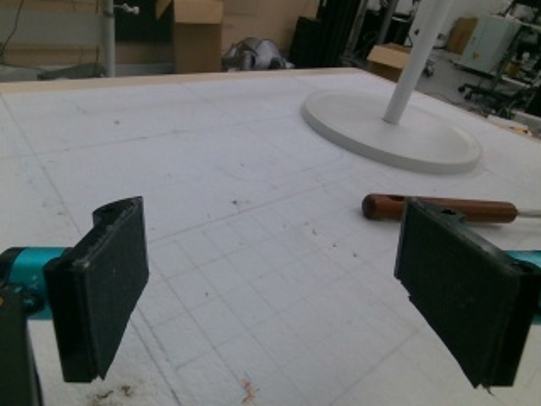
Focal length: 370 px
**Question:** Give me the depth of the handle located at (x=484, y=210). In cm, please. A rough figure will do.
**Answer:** approximately 30 cm

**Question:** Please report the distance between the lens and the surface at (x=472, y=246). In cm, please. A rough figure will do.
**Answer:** approximately 8 cm

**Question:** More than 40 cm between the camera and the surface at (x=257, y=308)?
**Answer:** no

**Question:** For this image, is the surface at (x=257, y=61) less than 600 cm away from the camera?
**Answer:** yes

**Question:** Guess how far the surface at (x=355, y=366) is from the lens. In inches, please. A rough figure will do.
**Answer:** approximately 7 in

